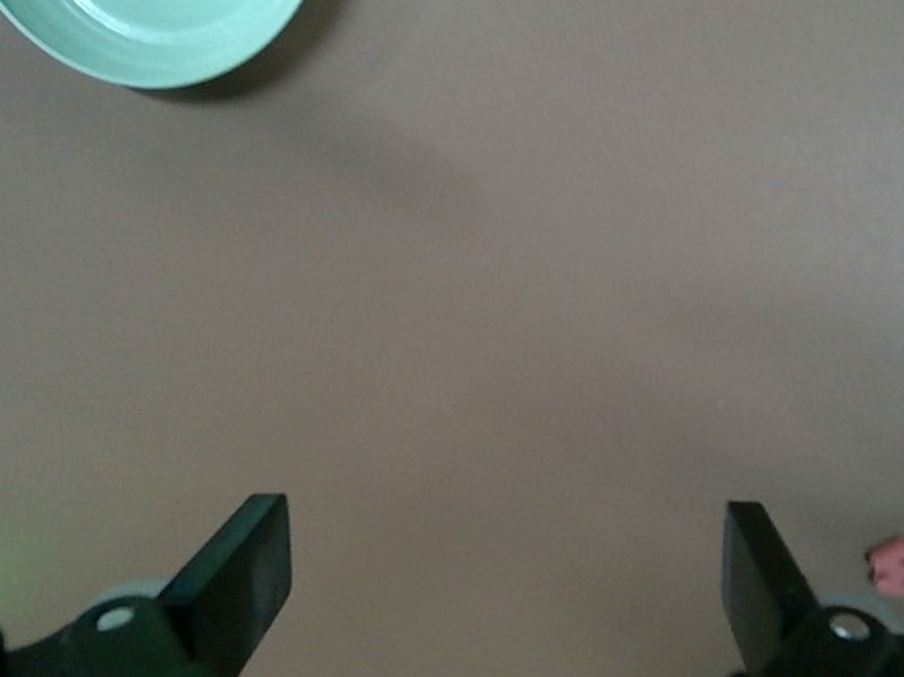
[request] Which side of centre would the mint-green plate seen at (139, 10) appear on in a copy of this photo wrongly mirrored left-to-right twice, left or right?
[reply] left
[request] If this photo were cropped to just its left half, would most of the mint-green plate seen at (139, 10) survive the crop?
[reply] yes
